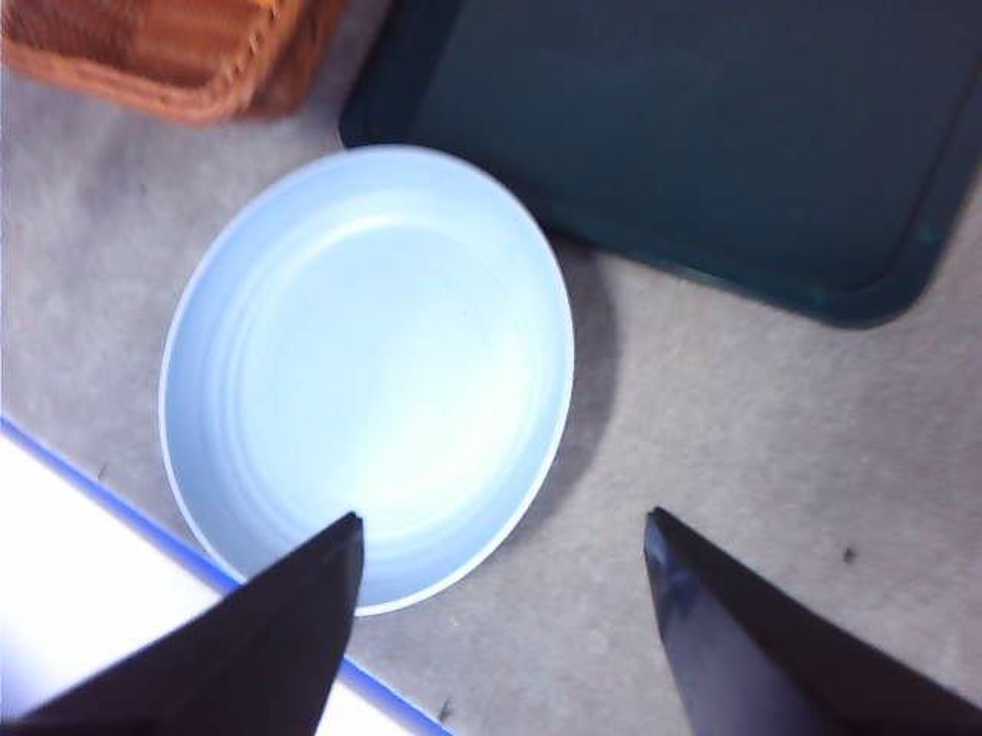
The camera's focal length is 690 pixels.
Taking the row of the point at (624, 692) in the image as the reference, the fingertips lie above it.
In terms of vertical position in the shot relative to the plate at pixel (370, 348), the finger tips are further down.
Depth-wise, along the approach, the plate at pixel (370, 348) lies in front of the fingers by 19.5 cm.
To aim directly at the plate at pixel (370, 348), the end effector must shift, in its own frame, down.
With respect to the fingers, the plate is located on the left.
